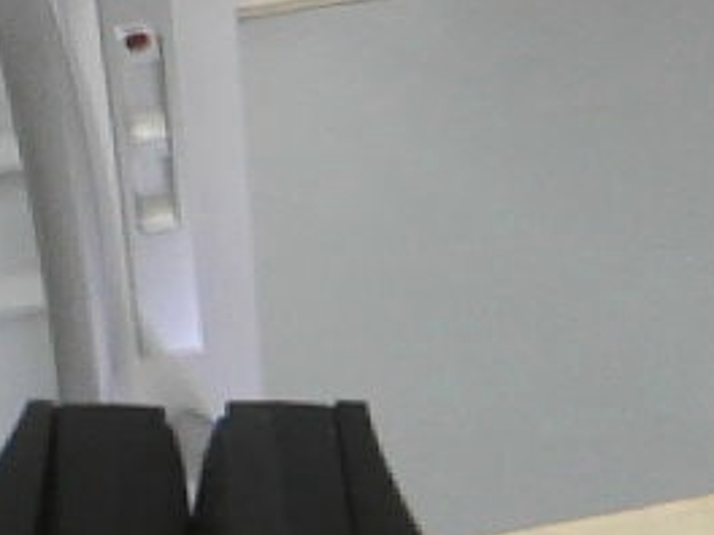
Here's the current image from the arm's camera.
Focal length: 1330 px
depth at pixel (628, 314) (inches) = 75.5
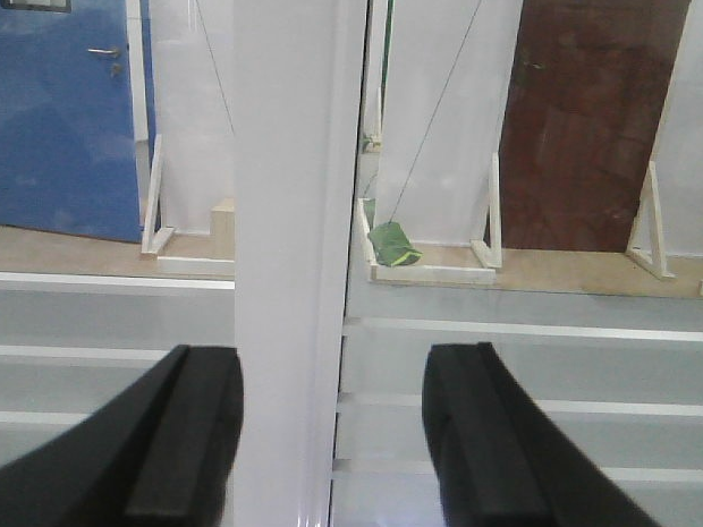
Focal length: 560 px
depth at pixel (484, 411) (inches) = 3.6
